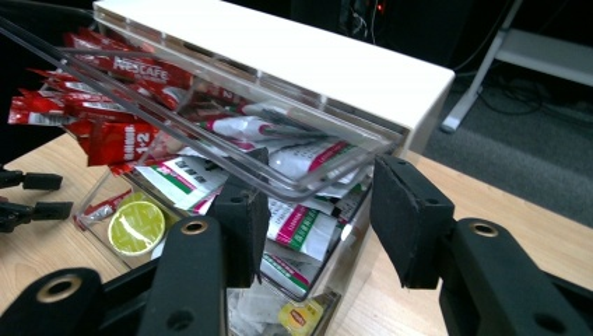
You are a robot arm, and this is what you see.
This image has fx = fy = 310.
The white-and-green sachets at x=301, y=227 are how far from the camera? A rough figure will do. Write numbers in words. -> One hundred sixty millimetres.
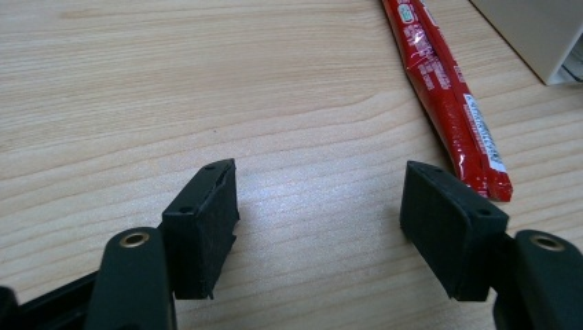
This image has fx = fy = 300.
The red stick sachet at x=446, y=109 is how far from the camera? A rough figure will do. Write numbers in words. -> One hundred nineteen millimetres.
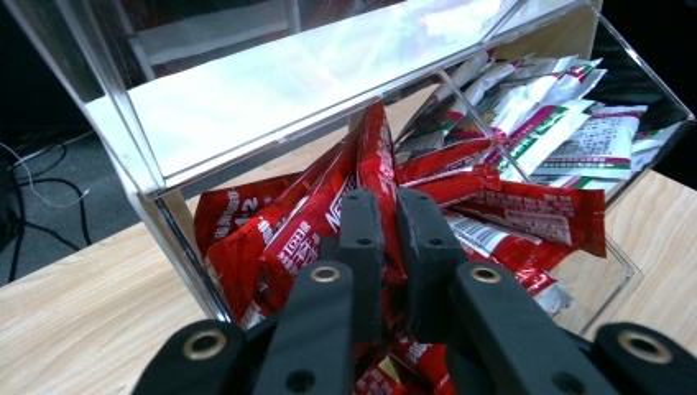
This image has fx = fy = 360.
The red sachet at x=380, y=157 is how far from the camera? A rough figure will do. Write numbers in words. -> One hundred thirty-three millimetres.
